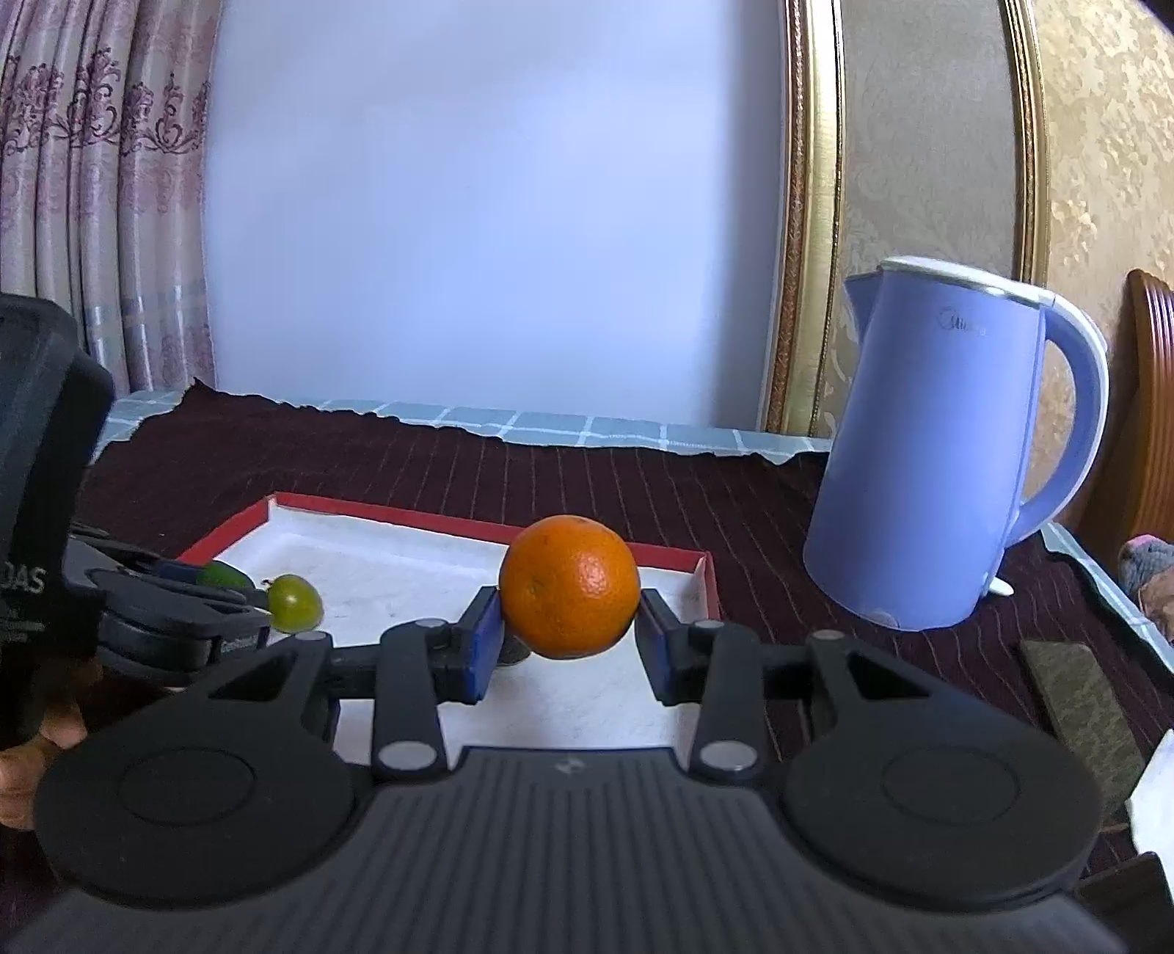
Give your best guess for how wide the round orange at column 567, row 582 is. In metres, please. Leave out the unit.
0.035

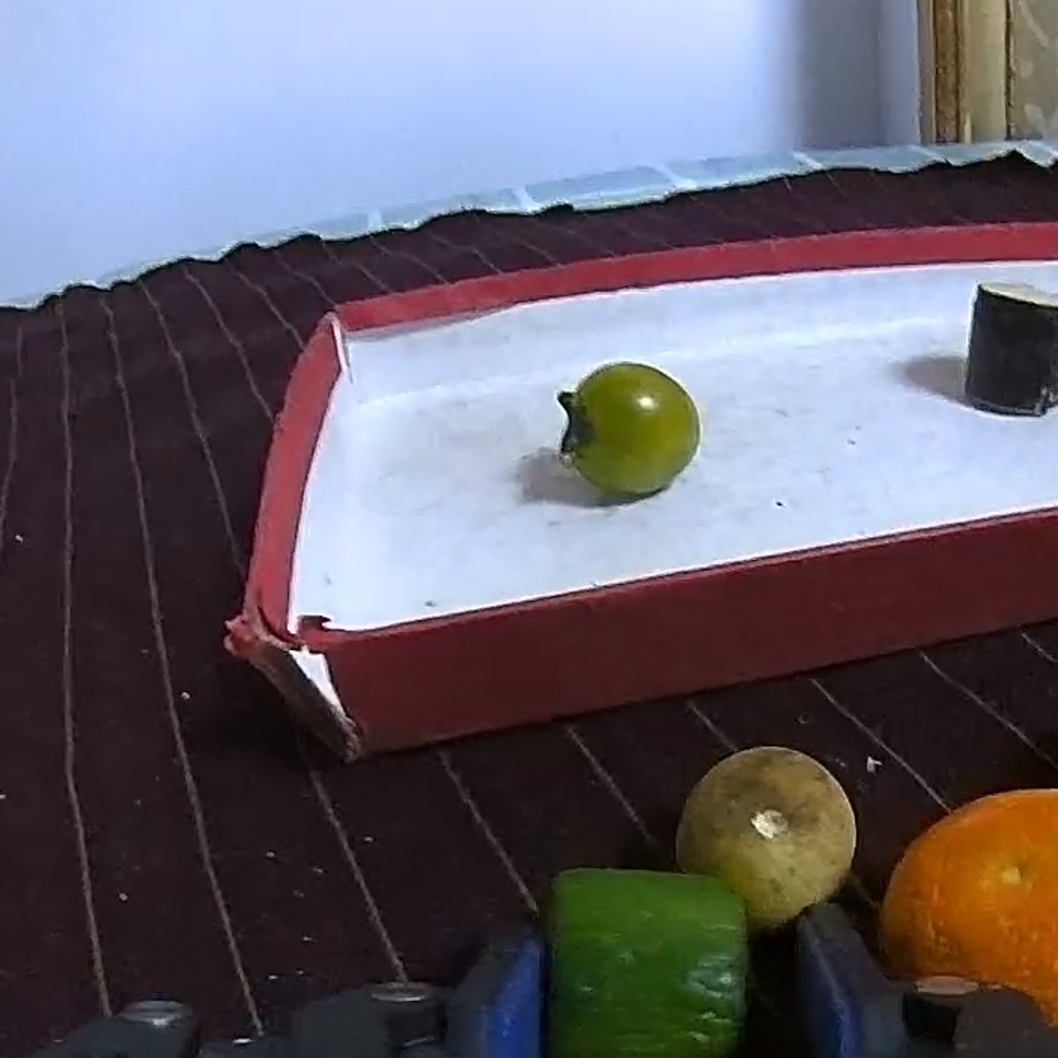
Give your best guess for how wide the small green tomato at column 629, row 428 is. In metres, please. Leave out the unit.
0.035

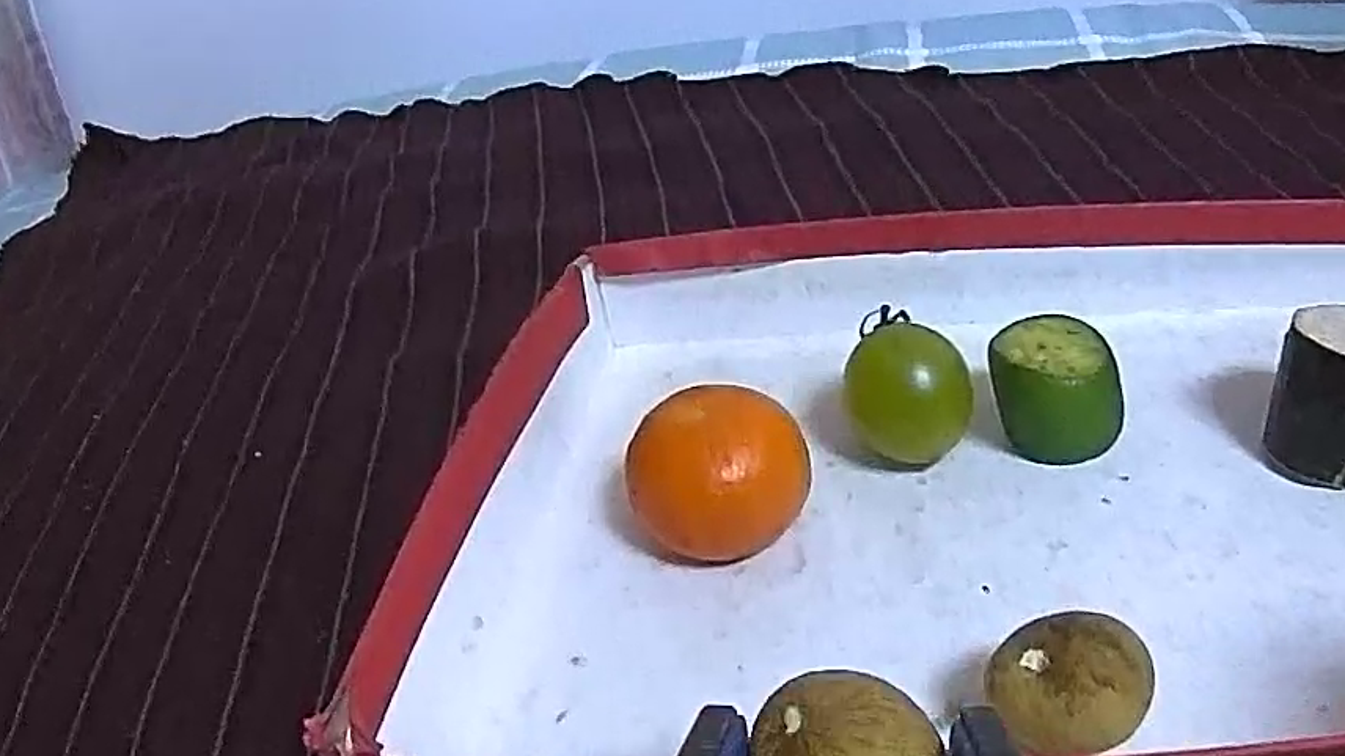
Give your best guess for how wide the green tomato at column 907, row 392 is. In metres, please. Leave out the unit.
0.033

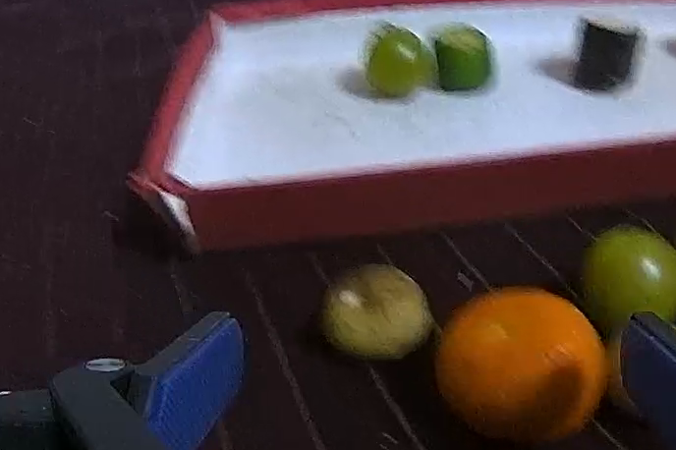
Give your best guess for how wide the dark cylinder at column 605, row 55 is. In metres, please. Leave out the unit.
0.032

